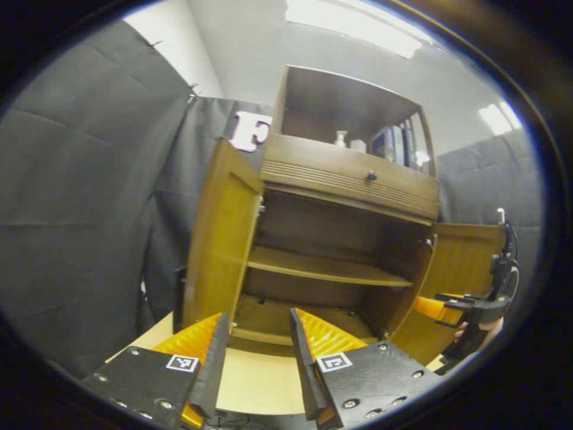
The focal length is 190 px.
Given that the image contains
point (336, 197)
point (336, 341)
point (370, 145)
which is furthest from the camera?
point (370, 145)

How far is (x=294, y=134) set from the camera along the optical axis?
95.1cm

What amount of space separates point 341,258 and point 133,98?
146.8cm

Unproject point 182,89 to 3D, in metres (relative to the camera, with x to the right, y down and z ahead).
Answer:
(-0.693, -1.055, 0.947)

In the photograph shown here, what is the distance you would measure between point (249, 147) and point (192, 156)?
14.67 inches

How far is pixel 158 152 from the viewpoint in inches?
35.61

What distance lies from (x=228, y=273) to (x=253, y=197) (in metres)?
0.206

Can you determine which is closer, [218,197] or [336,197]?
[218,197]

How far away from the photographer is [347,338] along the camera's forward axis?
8.8 cm

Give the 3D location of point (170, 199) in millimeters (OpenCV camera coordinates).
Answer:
(-697, -110, 998)

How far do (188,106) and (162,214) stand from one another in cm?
93.1

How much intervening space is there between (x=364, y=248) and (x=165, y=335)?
1.000m

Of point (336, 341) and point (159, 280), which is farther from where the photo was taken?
point (159, 280)

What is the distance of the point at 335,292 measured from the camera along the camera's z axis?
0.955 meters

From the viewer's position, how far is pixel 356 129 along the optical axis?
94.1cm

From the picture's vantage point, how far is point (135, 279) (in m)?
0.783

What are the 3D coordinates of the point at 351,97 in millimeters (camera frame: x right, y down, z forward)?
(331, -611, 688)

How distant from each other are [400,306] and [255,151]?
3.919ft

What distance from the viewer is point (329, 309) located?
898 mm

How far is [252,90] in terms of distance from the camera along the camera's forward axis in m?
2.047

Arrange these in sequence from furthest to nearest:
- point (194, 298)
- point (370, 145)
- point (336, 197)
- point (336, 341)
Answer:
1. point (370, 145)
2. point (336, 197)
3. point (194, 298)
4. point (336, 341)

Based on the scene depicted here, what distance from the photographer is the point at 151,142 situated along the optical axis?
2.690 feet
